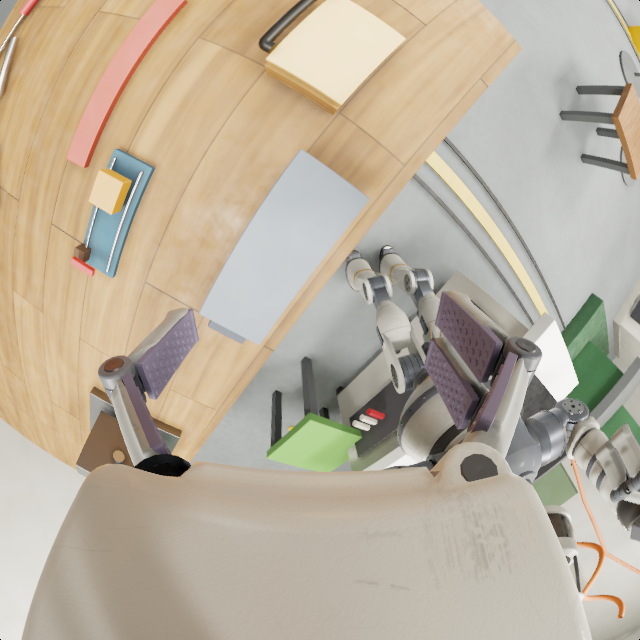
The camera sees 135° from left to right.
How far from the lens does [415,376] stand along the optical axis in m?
0.695

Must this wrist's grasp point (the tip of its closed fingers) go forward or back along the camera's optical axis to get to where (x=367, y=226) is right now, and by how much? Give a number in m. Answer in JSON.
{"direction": "forward", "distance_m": 0.253}

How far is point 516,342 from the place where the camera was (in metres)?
0.076

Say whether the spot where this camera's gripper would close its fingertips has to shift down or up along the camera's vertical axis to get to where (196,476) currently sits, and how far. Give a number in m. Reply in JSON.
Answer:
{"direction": "down", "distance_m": 0.023}

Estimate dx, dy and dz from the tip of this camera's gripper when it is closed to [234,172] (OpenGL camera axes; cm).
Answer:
(-11.4, 20.6, -19.2)

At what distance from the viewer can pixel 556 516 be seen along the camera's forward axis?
22.7cm

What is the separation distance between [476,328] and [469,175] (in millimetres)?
1430

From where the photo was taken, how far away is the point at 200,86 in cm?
24.6

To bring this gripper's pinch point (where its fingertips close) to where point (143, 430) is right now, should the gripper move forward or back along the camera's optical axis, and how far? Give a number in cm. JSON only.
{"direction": "back", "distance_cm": 7.3}

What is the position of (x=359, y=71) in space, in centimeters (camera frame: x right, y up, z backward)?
(4.6, 29.2, -22.3)

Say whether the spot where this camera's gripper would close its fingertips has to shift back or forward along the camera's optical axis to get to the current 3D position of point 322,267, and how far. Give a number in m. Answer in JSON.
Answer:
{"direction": "forward", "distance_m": 0.281}

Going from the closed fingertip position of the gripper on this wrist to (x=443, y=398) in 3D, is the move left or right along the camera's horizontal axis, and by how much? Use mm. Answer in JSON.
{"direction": "right", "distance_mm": 60}

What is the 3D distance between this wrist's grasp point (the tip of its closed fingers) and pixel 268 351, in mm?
371

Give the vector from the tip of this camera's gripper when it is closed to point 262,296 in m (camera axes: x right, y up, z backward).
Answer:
(-0.072, 0.034, -0.216)

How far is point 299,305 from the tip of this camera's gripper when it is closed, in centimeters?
31.5

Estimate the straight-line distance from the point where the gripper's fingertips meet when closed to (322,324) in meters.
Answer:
1.355

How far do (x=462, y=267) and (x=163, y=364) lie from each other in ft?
5.182

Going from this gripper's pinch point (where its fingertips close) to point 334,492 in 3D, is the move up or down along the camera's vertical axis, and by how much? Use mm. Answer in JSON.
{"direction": "down", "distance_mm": 23}

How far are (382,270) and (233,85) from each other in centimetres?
105.7

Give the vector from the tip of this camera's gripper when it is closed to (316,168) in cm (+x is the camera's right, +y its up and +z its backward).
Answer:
(-0.1, 17.1, -13.9)
